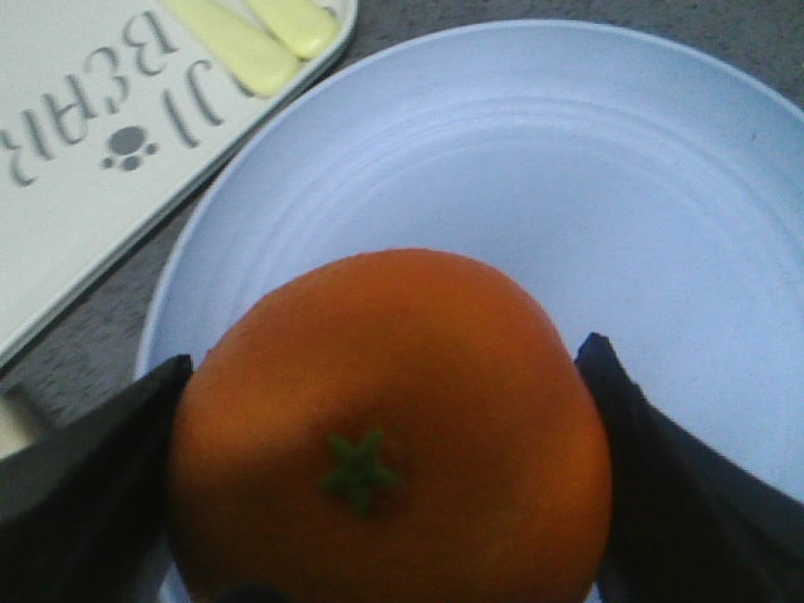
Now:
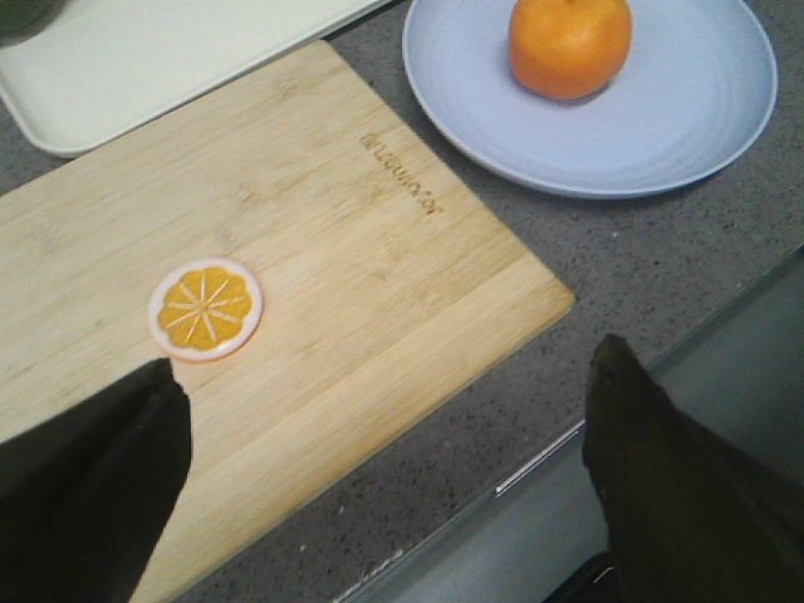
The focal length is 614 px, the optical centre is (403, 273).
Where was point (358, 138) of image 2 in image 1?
out of view
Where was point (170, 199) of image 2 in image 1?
out of view
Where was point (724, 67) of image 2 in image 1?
out of view
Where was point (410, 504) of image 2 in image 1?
out of view
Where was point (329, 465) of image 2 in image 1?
out of view
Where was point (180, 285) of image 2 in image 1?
out of view
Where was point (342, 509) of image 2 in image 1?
out of view
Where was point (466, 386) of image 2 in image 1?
out of view
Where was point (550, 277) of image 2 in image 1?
out of view
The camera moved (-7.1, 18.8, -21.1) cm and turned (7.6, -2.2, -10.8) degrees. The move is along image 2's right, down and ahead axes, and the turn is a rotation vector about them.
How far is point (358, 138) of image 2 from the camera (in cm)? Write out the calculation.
Match in image 1: out of view, so can't triangulate
Depth: about 37.3 cm
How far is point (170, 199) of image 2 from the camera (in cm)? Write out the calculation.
Match in image 1: out of view, so can't triangulate
Depth: about 35.1 cm
